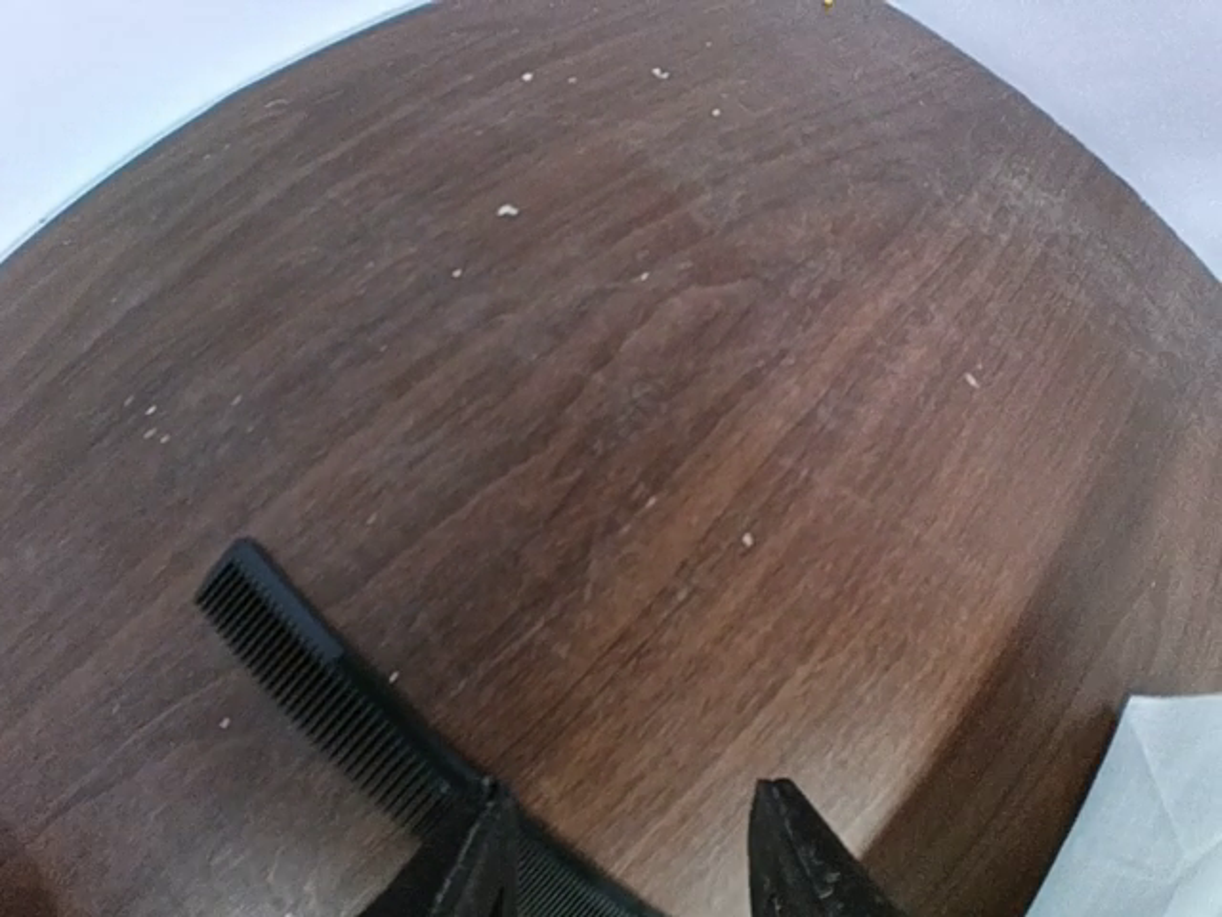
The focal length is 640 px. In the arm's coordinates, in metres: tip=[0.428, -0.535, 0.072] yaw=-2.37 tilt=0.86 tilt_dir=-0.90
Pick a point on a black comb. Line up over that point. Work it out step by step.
Black comb: at (302, 663)
Going straight down, the gripper lands at: (606, 792)
Error right in the picture ~ -0.079 m
Error up in the picture ~ 0.026 m
Picture right, in the arm's axes = (cos(yaw), sin(yaw)) = (cos(-2.37), sin(-2.37)) = (-0.717, -0.697)
Picture up, in the arm's axes = (-sin(yaw), cos(yaw)) = (0.697, -0.717)
Move = error right * picture right + error up * picture up = -0.079 * (-0.717, -0.697) + 0.026 * (0.697, -0.717) = (0.075, 0.036) m
New position = tip + move = (0.428, -0.535) + (0.075, 0.036) = (0.503, -0.499) m
Distance to move = sqrt(0.075**2 + 0.036**2) = 0.083 m
Lined up before the move (within 0.02 m)? 0.083 >= 0.02, so no
